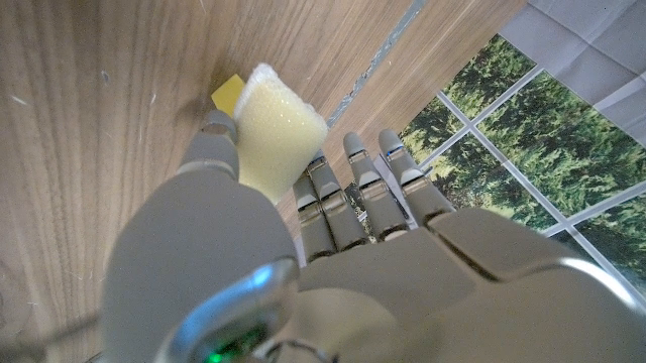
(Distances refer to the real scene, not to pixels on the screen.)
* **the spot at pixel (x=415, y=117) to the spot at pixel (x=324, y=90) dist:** 31 centimetres
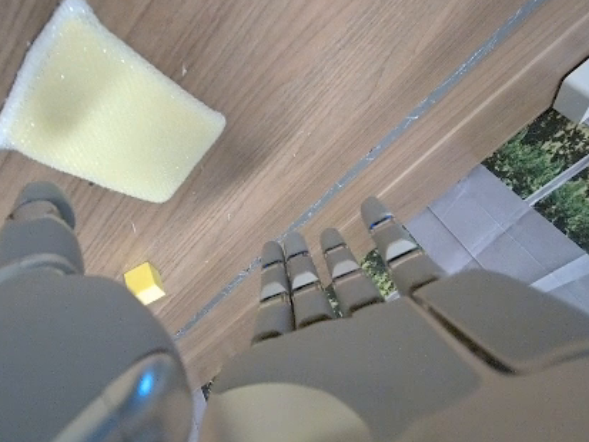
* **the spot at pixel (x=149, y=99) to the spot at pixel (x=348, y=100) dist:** 17 centimetres
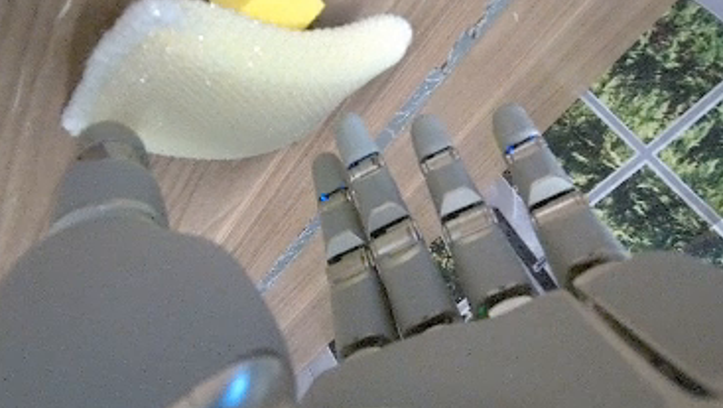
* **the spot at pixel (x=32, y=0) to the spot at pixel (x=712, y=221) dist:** 49 centimetres
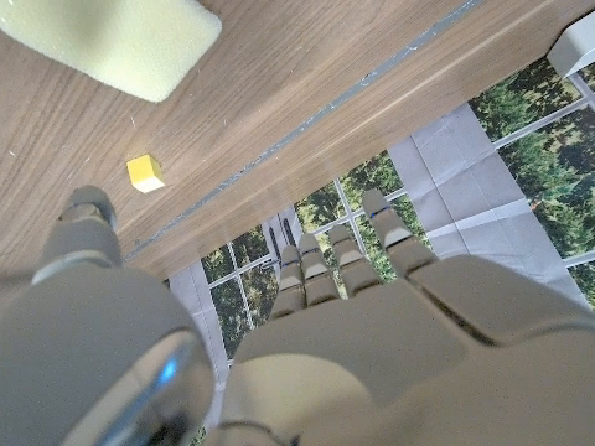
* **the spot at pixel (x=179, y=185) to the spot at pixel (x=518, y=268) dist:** 54 centimetres
